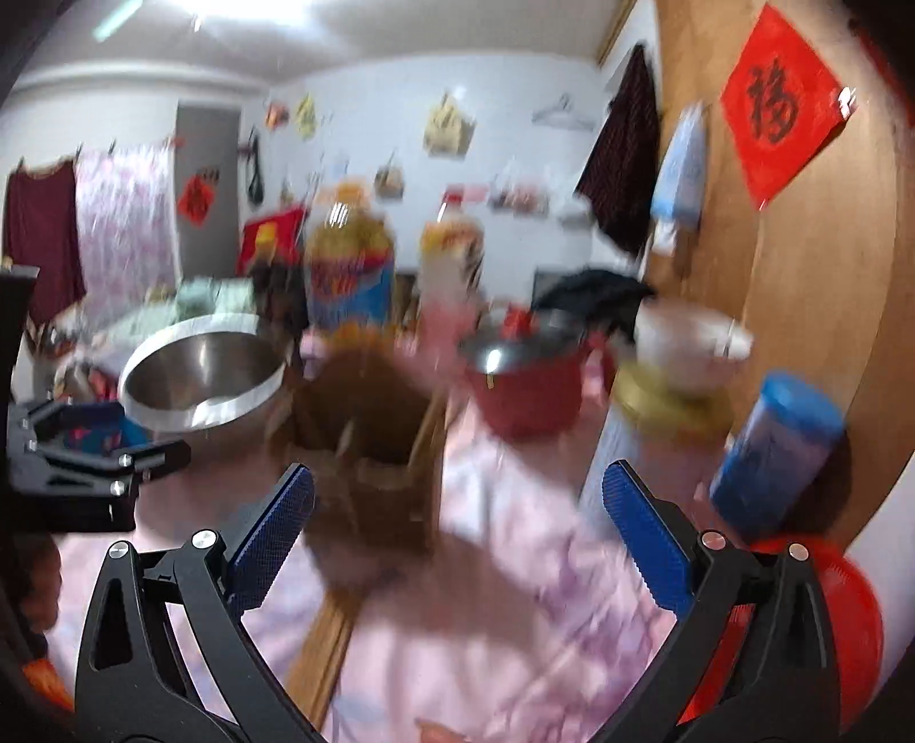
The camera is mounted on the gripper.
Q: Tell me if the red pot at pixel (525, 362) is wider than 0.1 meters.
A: Yes.
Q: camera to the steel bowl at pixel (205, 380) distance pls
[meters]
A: Approx. 0.482 meters.
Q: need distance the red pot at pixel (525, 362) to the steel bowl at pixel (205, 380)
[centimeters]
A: Approx. 51.1 centimeters.
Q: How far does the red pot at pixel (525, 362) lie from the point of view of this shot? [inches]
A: Approx. 15.7 inches.
